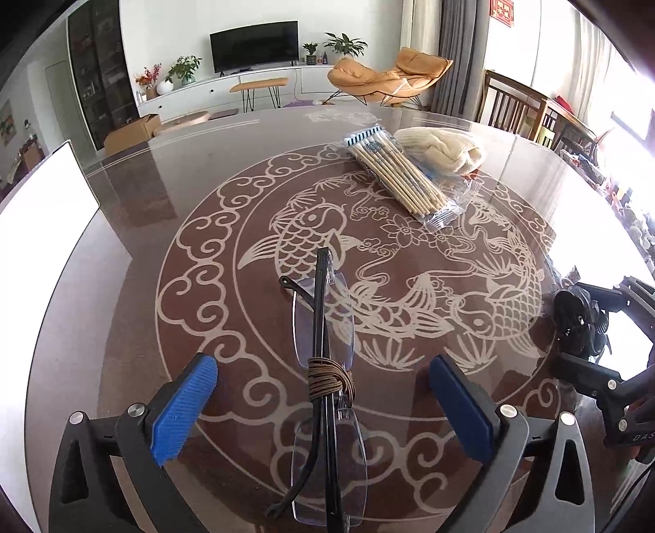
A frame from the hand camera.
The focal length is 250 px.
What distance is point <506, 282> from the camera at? 14.5 cm
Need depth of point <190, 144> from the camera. 28.7 cm
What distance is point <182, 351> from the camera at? 11.8 cm
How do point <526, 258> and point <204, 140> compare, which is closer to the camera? point <526, 258>
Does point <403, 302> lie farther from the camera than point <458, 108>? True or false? false
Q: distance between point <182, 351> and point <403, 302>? 12.5 cm
